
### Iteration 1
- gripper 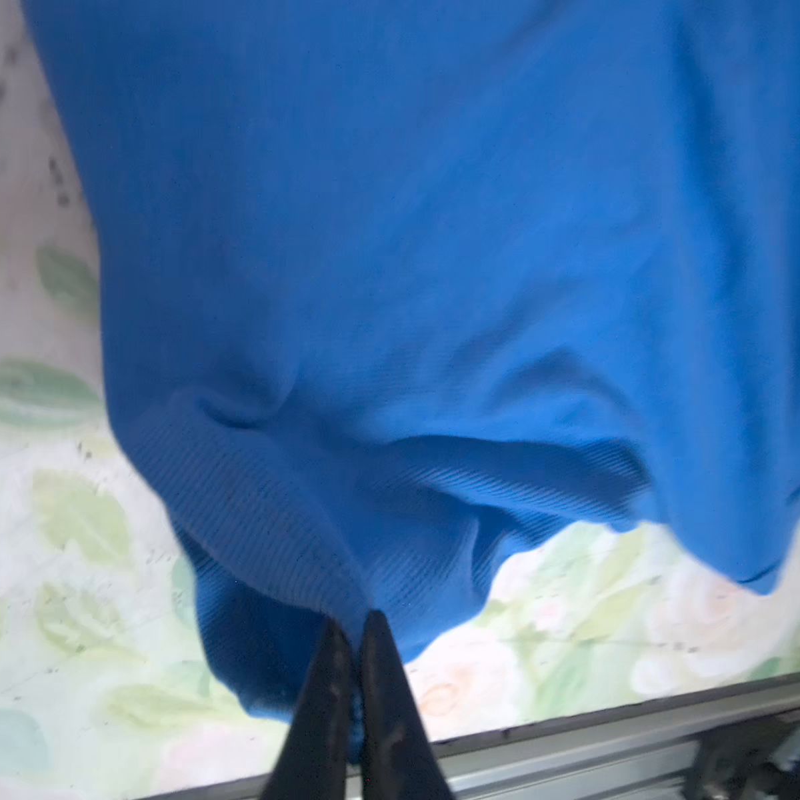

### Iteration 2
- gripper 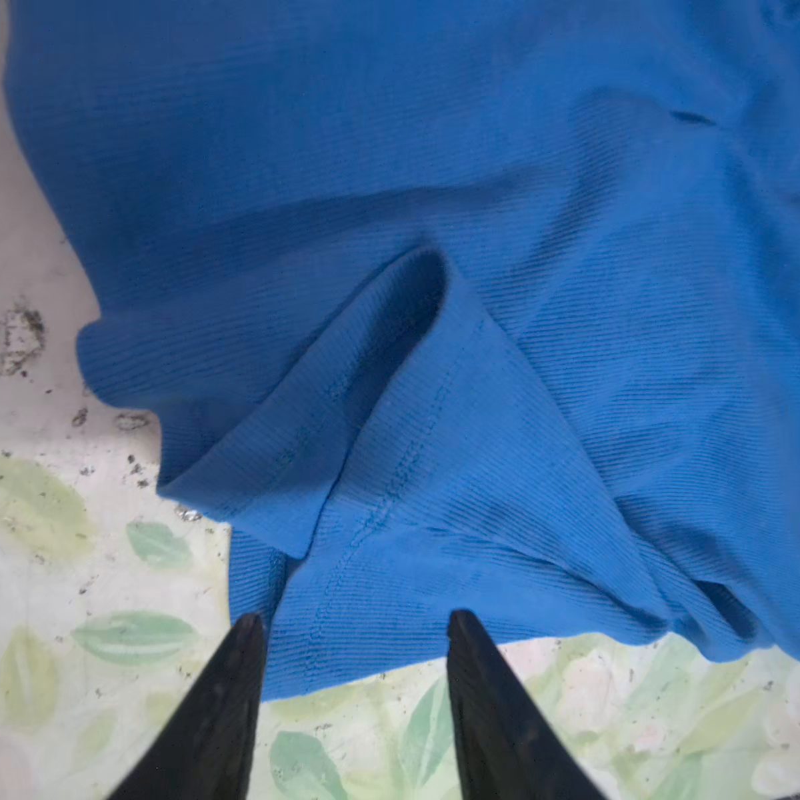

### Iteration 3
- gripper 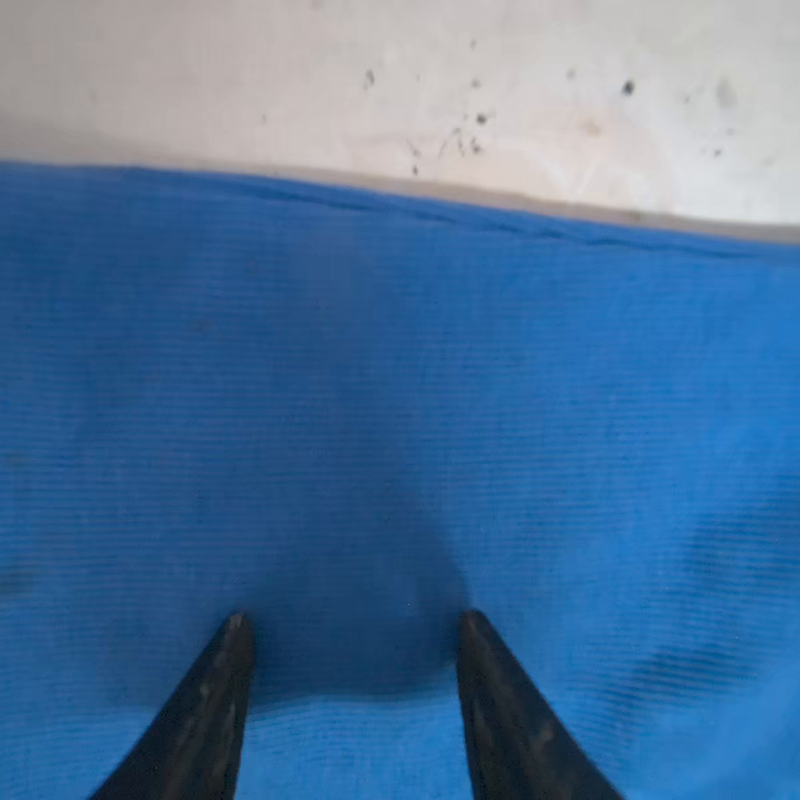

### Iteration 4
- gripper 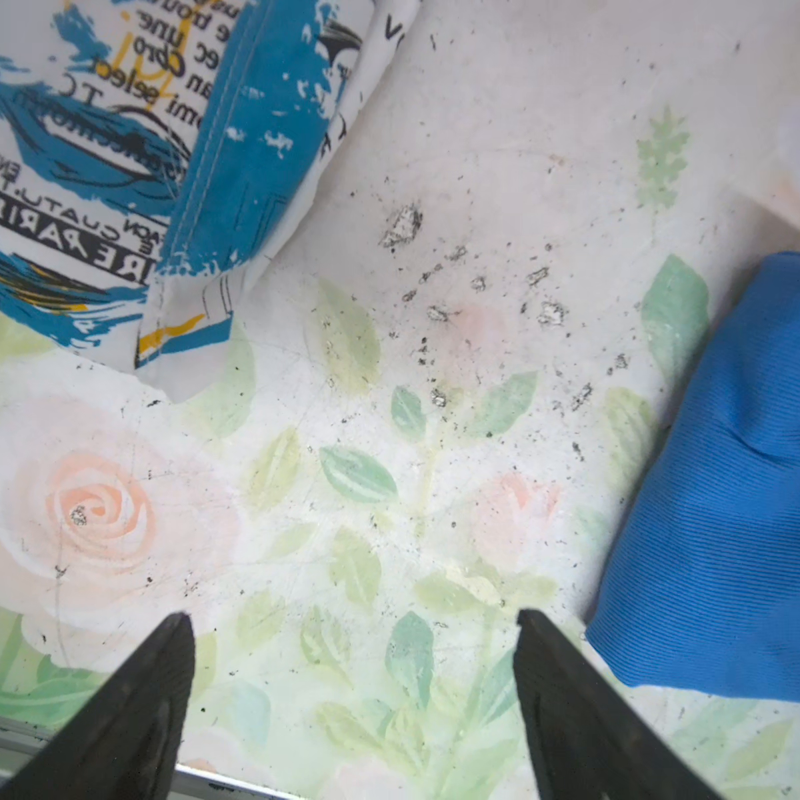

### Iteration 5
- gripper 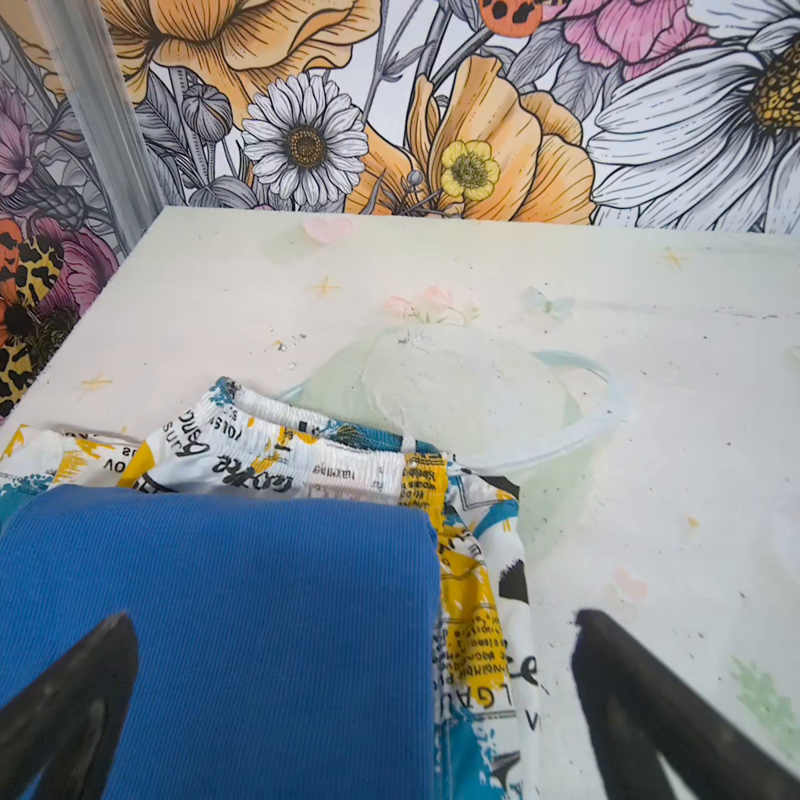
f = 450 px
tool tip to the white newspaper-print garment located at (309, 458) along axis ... 14 cm.
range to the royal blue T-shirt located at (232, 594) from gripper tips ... 10 cm.
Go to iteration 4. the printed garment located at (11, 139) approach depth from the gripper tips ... 7 cm.
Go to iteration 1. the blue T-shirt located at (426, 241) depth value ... 15 cm.
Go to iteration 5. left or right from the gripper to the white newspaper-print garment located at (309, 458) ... Left.
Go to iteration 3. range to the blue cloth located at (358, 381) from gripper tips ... 5 cm.
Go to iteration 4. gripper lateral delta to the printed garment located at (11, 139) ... Left 9 cm.
